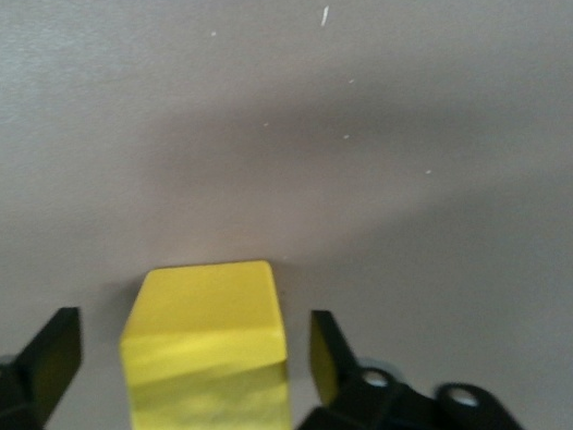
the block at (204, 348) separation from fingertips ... 4.2 cm
